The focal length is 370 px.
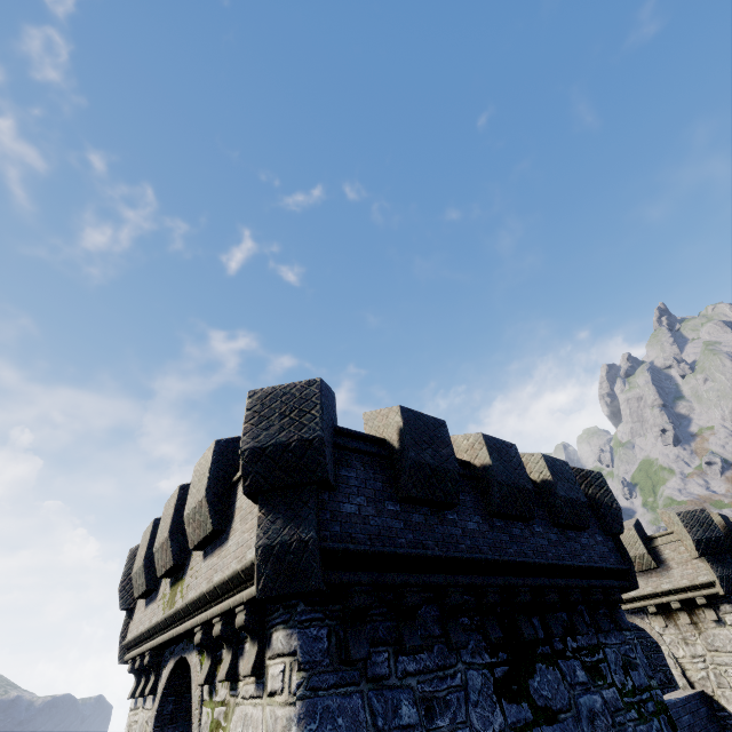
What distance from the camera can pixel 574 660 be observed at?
7570 millimetres

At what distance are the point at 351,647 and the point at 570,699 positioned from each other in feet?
16.8

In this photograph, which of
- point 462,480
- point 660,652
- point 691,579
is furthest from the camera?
point 660,652

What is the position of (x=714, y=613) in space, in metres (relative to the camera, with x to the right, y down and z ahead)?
(14.48, 10.30, 15.22)

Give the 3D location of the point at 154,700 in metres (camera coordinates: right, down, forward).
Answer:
(-4.91, 7.78, 8.52)

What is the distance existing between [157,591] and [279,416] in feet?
24.4

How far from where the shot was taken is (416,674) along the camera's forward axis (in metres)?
5.47

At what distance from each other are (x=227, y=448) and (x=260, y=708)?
4262 millimetres

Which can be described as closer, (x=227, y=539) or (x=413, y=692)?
(x=413, y=692)

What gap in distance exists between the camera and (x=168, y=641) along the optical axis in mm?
7926

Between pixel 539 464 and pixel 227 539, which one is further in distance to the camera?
pixel 539 464

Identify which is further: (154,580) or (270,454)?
(154,580)

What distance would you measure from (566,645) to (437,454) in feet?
16.5

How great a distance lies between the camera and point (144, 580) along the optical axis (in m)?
9.68

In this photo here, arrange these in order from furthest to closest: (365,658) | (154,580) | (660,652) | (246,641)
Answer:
(660,652), (154,580), (246,641), (365,658)

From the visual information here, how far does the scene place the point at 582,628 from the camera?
802 centimetres

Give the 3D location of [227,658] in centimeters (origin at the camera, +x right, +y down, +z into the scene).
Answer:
(-224, 472, 591)

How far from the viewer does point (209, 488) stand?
23.0 feet

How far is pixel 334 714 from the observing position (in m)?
4.57

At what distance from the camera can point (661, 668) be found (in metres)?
21.7

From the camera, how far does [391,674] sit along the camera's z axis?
5254 mm

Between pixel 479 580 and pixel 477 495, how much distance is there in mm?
1739

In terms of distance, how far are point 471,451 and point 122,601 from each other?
11720 mm
